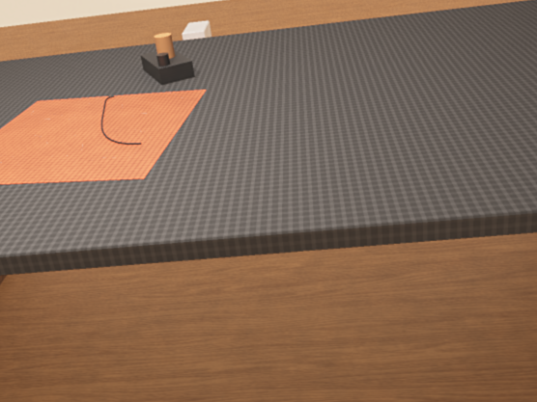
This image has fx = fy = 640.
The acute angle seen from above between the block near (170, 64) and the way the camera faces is 22°.
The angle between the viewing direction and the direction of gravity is 62°.
